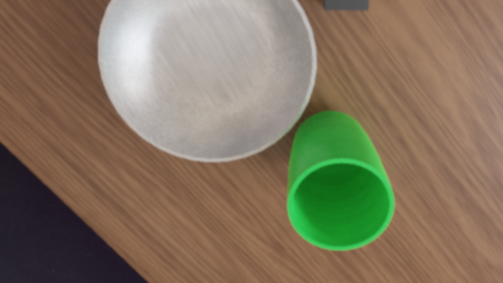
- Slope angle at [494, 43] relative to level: 0 deg
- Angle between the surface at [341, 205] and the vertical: 3 deg
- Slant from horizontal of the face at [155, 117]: 47 deg
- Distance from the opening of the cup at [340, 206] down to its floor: 100 mm
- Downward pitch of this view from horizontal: 65 deg
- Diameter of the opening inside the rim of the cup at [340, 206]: 69 mm
